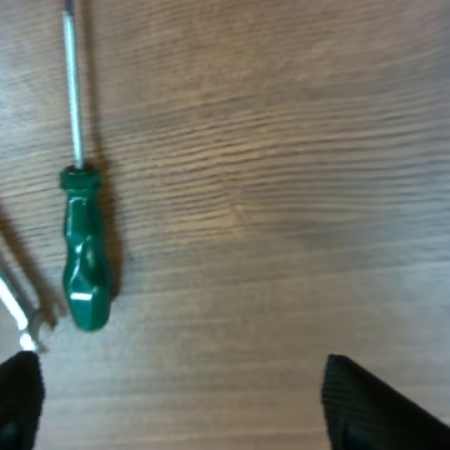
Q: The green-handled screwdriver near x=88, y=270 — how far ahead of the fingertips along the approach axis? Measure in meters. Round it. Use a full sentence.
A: Moving straight along its axis, the tool tip reaches the level of the green-handled screwdriver near x=88, y=270 after 0.07 m.
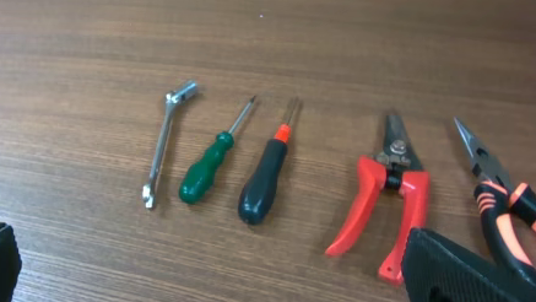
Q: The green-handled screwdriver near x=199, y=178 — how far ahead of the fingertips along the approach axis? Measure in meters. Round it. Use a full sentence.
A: Moving straight along its axis, the tool tip reaches the level of the green-handled screwdriver near x=199, y=178 after 0.17 m.
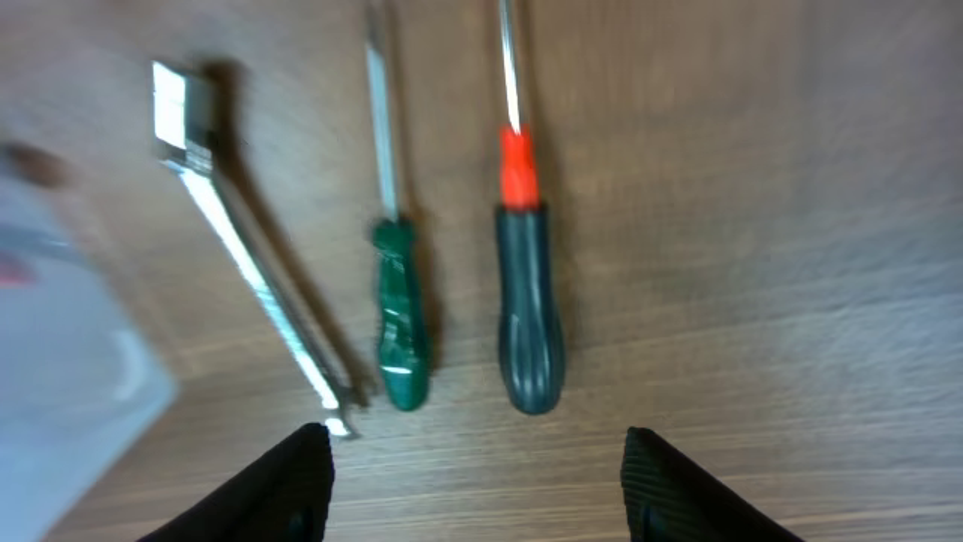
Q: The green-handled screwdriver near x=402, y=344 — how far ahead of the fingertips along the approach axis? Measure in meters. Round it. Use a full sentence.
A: Moving straight along its axis, the tool tip reaches the level of the green-handled screwdriver near x=402, y=344 after 0.07 m.
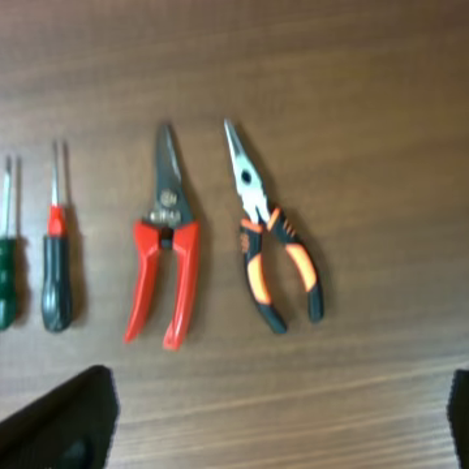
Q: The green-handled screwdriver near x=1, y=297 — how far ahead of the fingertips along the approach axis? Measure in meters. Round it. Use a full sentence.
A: Moving straight along its axis, the tool tip reaches the level of the green-handled screwdriver near x=1, y=297 after 0.20 m.
